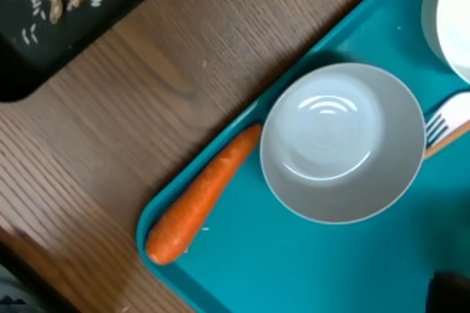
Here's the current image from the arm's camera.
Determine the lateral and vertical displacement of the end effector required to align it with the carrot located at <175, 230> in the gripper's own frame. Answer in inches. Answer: left: 1.0; down: 6.3
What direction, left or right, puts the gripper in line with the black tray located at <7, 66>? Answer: left
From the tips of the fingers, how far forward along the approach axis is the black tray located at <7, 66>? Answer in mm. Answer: 257
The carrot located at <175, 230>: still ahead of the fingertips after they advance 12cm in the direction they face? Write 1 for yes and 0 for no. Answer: 1
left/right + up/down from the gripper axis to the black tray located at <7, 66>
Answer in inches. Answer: left: 5.8; down: 1.6
